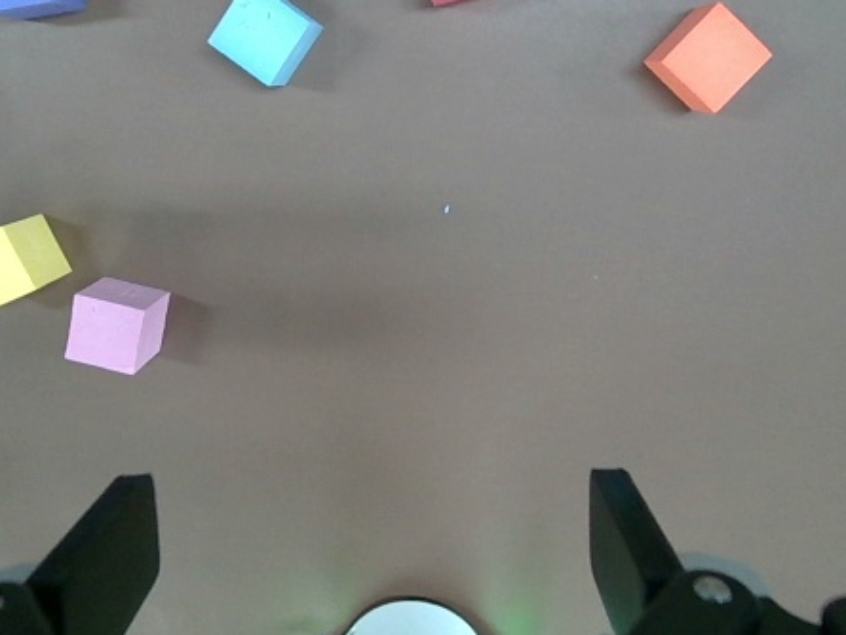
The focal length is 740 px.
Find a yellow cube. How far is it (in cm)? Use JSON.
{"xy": [14, 259], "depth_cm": 61.2}
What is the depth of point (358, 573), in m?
0.721
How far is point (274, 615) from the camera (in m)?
0.735
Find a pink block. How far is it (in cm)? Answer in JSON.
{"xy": [116, 335], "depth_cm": 62.5}
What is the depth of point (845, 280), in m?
0.644
